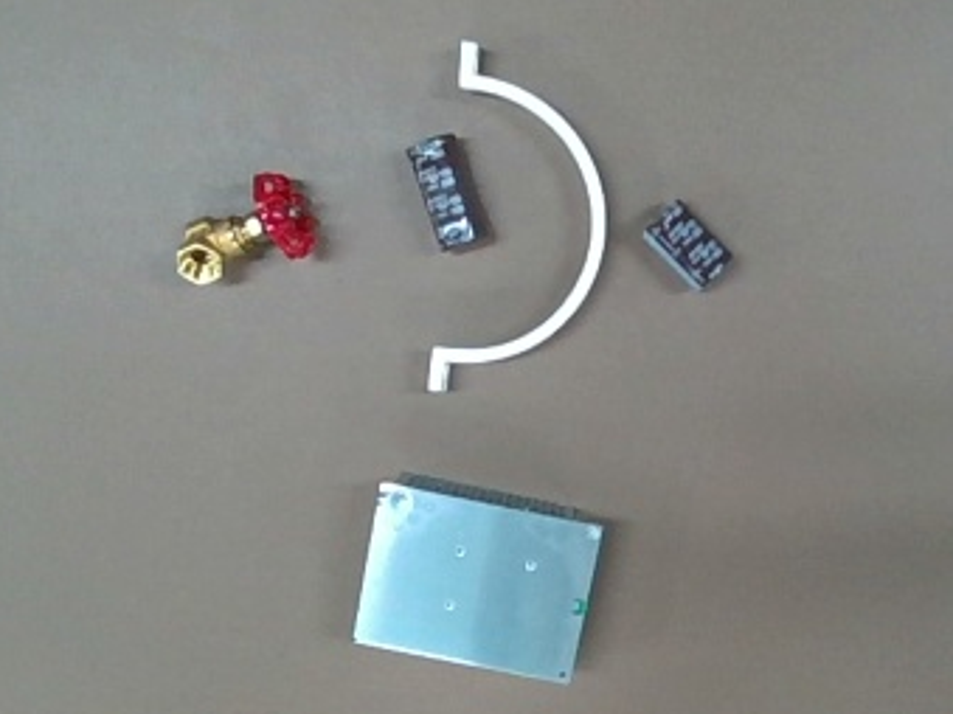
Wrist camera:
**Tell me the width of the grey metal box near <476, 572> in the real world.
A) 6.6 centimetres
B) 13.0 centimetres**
B)

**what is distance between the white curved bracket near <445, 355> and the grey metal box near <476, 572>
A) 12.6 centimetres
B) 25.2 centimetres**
A)

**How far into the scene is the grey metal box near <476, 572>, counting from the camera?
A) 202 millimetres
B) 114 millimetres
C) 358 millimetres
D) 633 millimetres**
D)

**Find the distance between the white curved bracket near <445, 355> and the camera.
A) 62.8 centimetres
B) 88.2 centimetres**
A)

